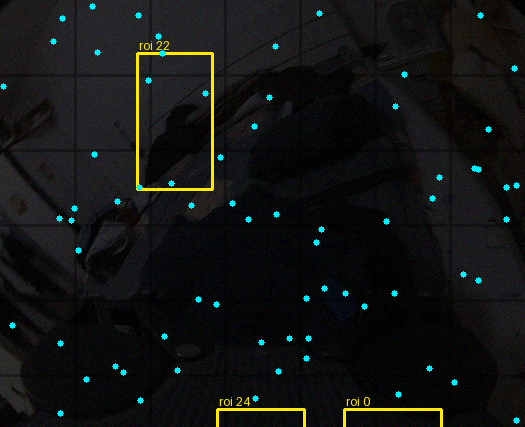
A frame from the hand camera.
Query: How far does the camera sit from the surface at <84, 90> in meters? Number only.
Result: 1.50
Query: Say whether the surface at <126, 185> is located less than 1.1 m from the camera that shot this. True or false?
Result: False.
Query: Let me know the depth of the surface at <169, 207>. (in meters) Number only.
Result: 1.04
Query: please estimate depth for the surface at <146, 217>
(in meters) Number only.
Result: 1.16
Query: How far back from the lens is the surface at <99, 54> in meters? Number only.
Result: 1.27
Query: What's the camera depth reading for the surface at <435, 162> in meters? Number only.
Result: 0.40
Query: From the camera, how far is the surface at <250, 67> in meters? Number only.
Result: 1.25
